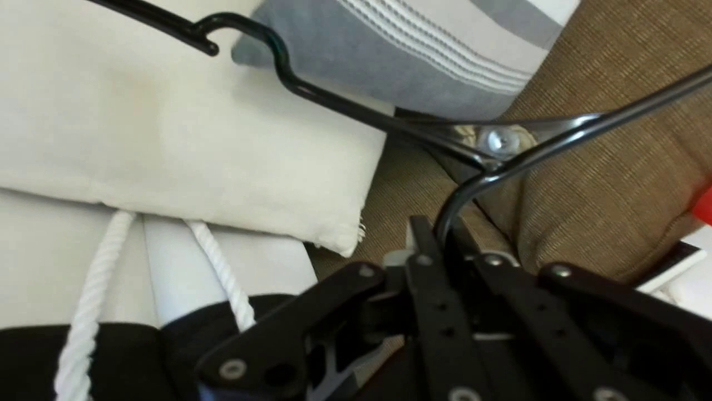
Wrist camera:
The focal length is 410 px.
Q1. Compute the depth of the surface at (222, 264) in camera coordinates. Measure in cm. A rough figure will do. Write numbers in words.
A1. Thirty-six centimetres

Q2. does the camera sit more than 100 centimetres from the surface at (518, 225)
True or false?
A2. False

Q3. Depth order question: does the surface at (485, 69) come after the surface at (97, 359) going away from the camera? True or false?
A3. True

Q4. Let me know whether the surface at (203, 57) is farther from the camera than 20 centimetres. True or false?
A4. True

